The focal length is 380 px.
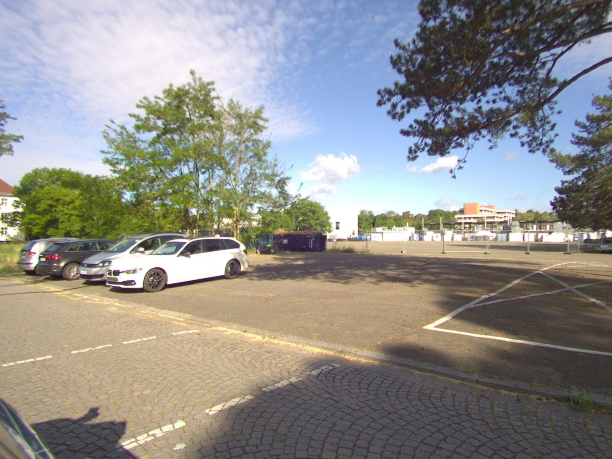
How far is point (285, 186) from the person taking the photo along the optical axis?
2514cm

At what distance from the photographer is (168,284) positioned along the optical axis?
11054 millimetres

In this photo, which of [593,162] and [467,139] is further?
[593,162]

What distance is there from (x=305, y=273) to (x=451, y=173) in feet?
20.3

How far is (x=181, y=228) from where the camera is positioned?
851 inches

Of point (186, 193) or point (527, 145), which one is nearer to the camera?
point (527, 145)

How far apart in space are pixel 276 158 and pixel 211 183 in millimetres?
4775

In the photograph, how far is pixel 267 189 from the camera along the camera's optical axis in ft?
90.9

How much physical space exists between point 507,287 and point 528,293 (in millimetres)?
951

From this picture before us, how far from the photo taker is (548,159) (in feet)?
138

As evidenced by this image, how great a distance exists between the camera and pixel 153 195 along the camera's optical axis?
19754 mm

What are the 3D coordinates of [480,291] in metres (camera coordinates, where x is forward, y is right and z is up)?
(9.53, 4.39, -1.51)

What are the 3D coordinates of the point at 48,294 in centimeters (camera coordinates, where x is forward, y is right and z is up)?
(1159, -771, -189)

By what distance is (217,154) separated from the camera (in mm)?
22507

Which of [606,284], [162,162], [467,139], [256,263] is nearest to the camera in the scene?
[606,284]

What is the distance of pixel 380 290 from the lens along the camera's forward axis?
1007 cm

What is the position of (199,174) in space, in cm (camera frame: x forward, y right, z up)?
(2312, -646, 324)

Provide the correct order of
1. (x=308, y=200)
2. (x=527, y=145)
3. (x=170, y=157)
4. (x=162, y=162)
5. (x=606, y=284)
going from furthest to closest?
(x=308, y=200)
(x=170, y=157)
(x=162, y=162)
(x=527, y=145)
(x=606, y=284)

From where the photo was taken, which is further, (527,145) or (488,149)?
(527,145)

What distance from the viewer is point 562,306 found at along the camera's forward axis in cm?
741

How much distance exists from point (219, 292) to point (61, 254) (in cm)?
727

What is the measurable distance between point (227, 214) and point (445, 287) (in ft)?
44.9

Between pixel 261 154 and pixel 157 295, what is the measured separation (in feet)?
47.4
